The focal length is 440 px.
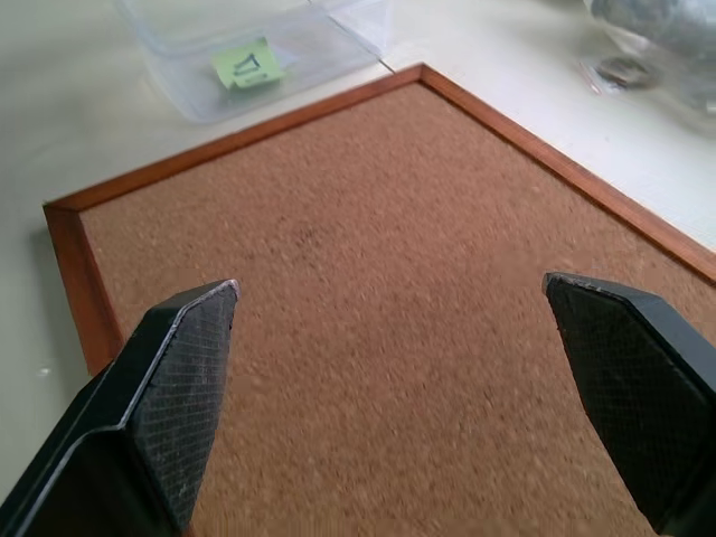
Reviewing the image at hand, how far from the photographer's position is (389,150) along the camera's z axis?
284 mm

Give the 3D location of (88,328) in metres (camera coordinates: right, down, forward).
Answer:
(-0.117, 0.027, 0.194)

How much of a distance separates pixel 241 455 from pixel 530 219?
0.621 feet

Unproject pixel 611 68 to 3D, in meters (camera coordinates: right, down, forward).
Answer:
(0.203, -0.157, 0.340)

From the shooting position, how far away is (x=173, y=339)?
0.069 m

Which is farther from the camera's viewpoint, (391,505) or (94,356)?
(94,356)

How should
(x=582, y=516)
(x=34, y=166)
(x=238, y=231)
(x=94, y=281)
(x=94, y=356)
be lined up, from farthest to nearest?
(x=34, y=166), (x=238, y=231), (x=94, y=281), (x=94, y=356), (x=582, y=516)

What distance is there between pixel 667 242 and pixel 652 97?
15.4 cm

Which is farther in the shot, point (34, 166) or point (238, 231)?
point (34, 166)

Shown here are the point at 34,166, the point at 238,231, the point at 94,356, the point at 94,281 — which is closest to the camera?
the point at 94,356

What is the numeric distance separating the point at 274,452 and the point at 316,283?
3.24 inches

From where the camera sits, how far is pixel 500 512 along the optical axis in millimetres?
155

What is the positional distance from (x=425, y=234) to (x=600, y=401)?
16.5cm

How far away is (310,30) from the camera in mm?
362

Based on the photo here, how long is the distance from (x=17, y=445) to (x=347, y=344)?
0.135 metres

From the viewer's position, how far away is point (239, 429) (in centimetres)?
17.6

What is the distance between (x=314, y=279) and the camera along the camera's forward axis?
223 millimetres

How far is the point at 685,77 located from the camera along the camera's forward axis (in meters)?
0.306

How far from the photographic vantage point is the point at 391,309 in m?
0.210

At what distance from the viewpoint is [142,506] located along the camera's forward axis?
60 millimetres

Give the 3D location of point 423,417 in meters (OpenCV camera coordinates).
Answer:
(0.029, 0.060, 0.177)

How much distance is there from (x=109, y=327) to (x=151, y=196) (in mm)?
95
